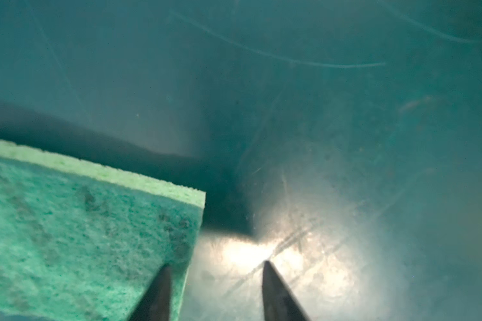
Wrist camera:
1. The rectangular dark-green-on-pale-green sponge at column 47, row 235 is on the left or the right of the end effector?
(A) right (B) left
B
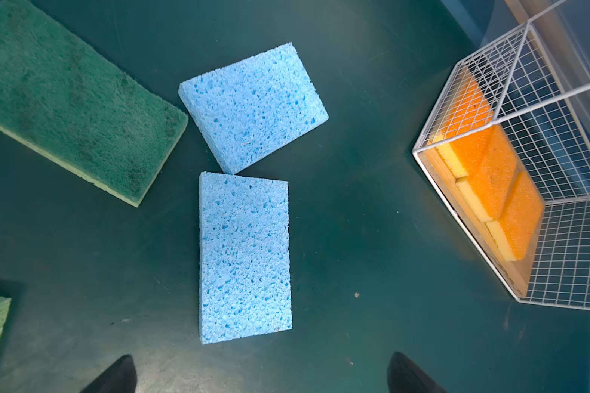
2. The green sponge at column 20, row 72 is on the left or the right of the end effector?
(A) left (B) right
A
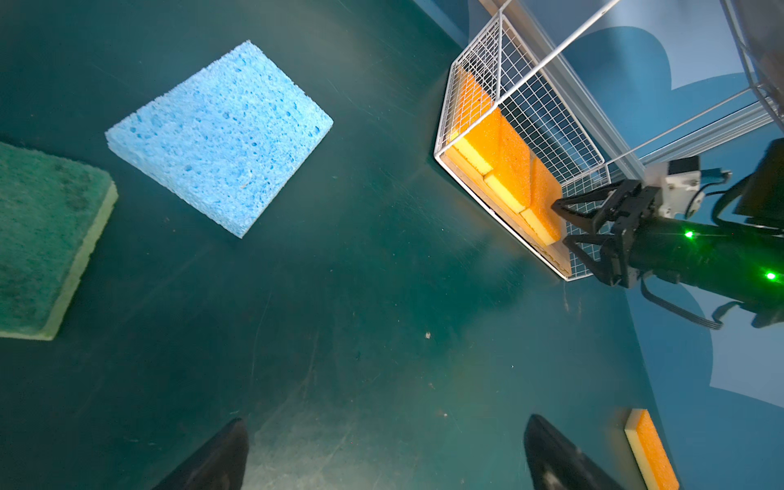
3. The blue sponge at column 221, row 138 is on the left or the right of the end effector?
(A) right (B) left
B
